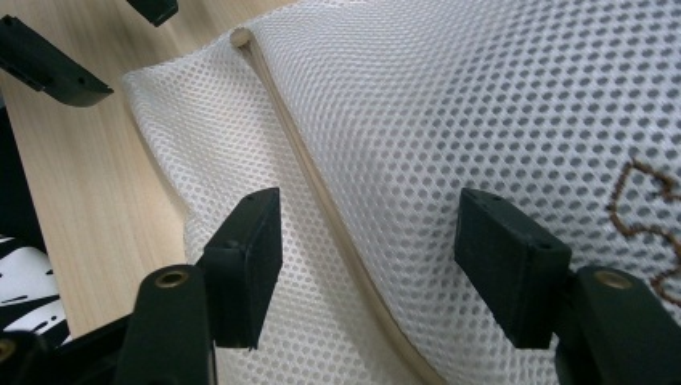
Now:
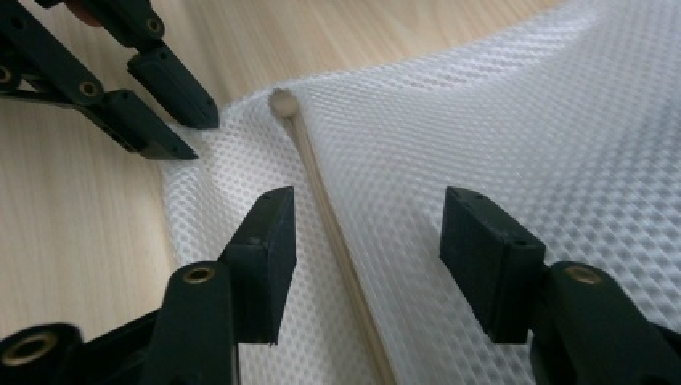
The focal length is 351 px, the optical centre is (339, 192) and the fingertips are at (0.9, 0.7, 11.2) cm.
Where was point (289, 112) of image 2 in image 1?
[243, 41]
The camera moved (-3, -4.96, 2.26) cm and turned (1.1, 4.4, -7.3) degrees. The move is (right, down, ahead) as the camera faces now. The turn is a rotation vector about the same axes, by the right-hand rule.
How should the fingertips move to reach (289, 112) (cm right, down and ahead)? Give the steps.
Same point in image 1: (243, 41)
Lens distortion: small
With the camera's turn undone = (243, 41) rotated by (-1.1, -4.4, 7.3) degrees = (234, 33)
Parallax in y = 33 − 112 = -79 px
Pixels from centre = 33 − 192 = -159 px
Depth = (focal length × move down − pixels from centre × move ahead) / parallax = (351 × (-4.96) − (-159) × 2.26) / (-79) = (-1740.96 − (-359.34)) / (-79) = -1381.62 / (-79) = 17.5 cm
Right of the camera = (x − centre x) × depth / focal length = (289 − 339) × 17.5 / 351 = -2.5 cm
Down from the camera = (y − centre y) × depth / focal length = (112 − 192) × 17.5 / 351 = -4.0 cm
Offset = (right, down, depth) − fingertips = (-2.5, -4.0, 17.5) − (0.9, 0.7, 11.2) = (-3.4, -4.7, 6.3) cm
Between the fingers? no
